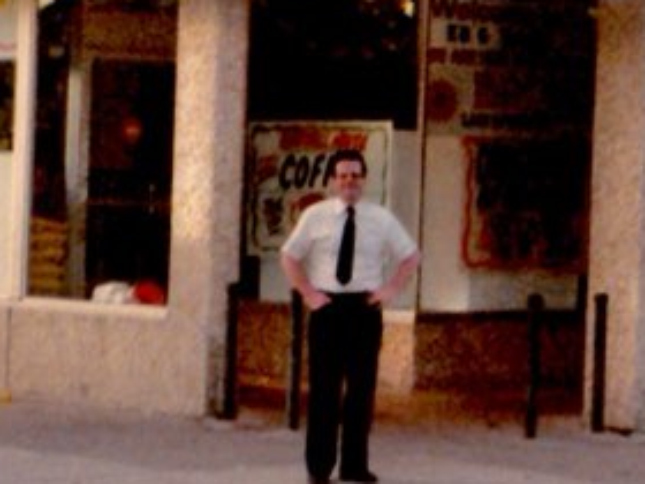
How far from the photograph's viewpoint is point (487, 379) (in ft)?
67.6

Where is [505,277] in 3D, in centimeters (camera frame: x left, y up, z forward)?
(-131, -25, 2060)

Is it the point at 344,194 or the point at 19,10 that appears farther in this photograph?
the point at 19,10

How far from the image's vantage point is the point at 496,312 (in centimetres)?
2057

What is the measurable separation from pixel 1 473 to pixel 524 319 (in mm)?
6175

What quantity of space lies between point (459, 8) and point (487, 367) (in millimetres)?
2592

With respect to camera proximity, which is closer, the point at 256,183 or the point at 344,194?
the point at 344,194

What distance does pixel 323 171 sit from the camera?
20.2 m

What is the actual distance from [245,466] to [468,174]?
4817mm

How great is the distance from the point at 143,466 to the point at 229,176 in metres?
2.93

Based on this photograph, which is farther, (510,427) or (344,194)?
(510,427)

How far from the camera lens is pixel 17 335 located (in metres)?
19.5

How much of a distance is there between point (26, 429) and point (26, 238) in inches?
90.7

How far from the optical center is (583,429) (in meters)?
18.8

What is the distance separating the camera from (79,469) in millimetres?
15806

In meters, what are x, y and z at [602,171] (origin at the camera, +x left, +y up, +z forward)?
(-1.83, 0.46, 18.77)

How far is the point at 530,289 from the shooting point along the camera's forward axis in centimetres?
2080

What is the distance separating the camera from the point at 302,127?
799 inches

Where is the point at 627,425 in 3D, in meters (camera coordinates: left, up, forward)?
(-1.97, -1.18, 18.61)

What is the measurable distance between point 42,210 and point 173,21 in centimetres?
165

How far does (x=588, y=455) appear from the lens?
17.5 metres
